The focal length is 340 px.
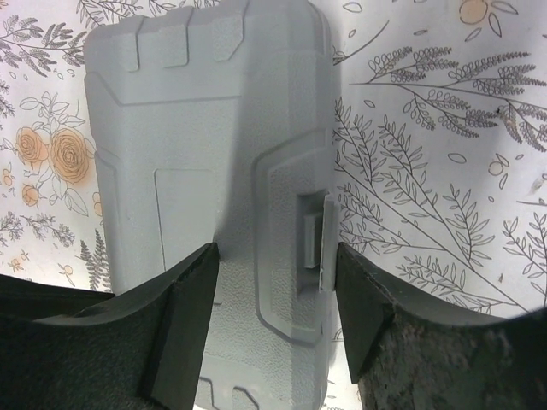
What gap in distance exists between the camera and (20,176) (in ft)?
0.847

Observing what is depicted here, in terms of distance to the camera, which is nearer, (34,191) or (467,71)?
(467,71)

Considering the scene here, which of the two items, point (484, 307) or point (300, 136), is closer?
point (300, 136)

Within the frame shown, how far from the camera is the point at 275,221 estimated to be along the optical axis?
13.4 cm

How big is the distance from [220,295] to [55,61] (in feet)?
0.650

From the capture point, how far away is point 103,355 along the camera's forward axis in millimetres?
54

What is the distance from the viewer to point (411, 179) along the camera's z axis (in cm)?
16.0

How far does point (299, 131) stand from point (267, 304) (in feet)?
0.238

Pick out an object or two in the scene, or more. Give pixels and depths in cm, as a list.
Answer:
- latch [329,243]: 13.3 cm
- case lid [172,154]: 14.5 cm

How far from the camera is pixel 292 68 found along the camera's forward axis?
0.124m

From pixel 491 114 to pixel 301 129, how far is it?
86 mm

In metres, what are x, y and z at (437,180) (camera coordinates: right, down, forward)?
(0.075, -0.013, 0.156)

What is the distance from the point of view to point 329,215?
13.0 centimetres

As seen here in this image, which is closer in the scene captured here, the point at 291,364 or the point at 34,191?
the point at 291,364

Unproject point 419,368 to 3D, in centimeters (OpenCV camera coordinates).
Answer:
(2.6, 2.9, 6.0)

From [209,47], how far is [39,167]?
0.640 feet

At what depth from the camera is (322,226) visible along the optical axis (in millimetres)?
132

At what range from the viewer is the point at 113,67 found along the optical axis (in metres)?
0.149
